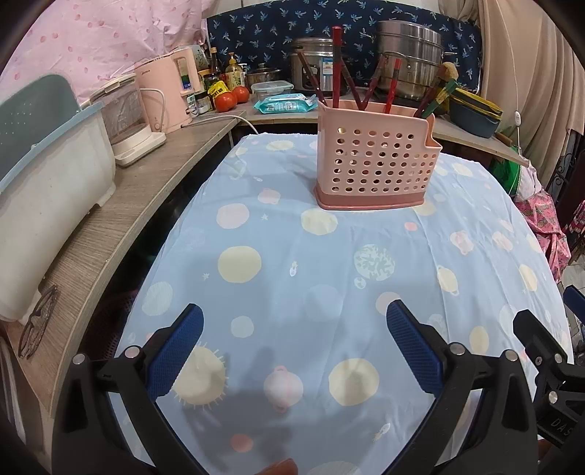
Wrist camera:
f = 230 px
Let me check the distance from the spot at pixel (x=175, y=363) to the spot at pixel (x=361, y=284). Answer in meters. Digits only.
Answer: 0.206
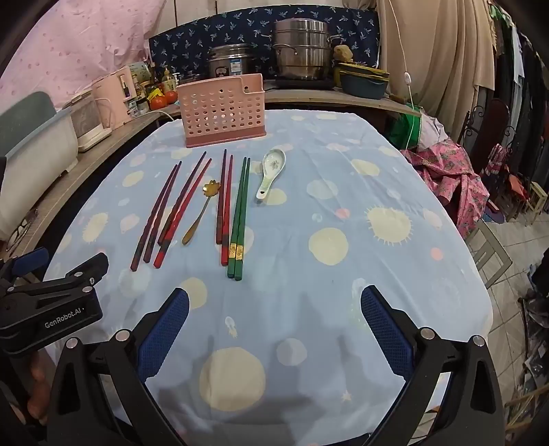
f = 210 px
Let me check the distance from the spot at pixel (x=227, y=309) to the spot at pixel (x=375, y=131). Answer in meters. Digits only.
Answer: 0.557
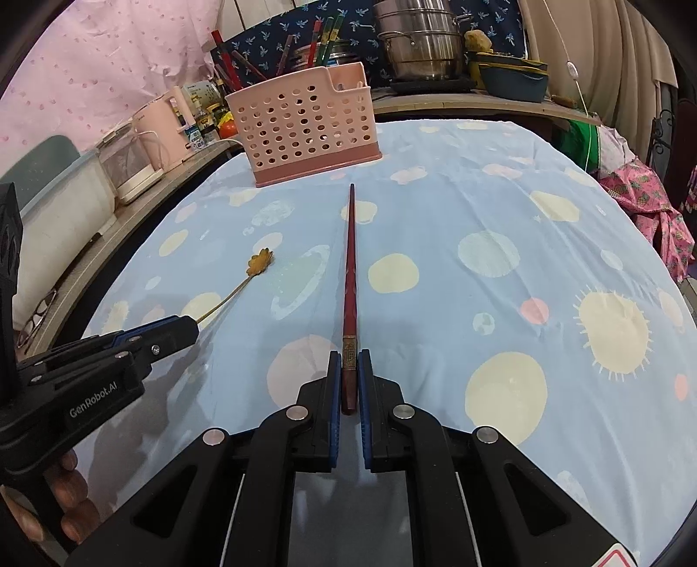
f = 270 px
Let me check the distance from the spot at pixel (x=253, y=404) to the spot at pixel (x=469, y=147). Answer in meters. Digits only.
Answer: 0.394
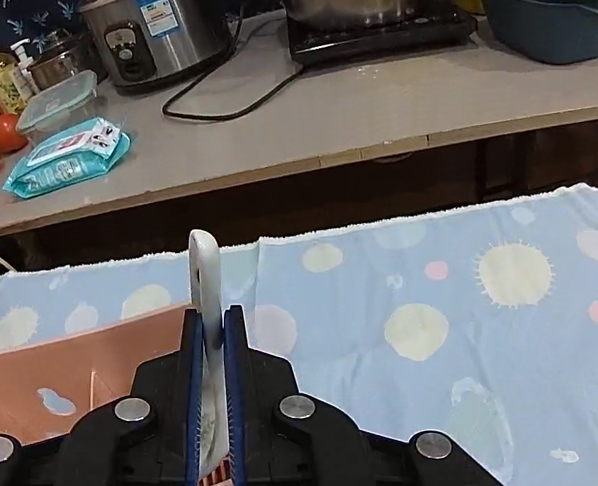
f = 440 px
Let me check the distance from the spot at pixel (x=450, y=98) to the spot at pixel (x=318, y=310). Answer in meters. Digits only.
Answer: 0.308
